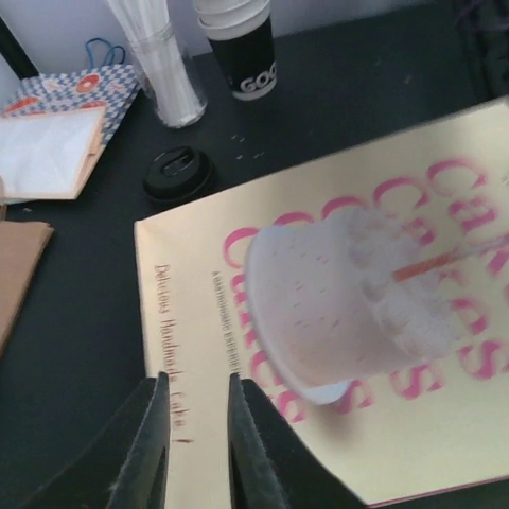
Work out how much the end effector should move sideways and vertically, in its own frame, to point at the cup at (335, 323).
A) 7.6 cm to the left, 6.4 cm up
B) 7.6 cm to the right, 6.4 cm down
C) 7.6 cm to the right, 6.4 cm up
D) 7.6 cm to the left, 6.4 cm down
B)
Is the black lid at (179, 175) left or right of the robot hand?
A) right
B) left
B)
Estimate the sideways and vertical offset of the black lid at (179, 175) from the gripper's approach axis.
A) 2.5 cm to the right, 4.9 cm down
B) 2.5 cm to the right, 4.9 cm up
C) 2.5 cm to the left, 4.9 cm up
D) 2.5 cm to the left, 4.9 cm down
D)
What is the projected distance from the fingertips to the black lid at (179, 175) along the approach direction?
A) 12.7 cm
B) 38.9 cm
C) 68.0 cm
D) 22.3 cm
B)
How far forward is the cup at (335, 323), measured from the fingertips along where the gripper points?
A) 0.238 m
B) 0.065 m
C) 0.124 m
C)
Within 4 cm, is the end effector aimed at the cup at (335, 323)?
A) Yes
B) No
B)
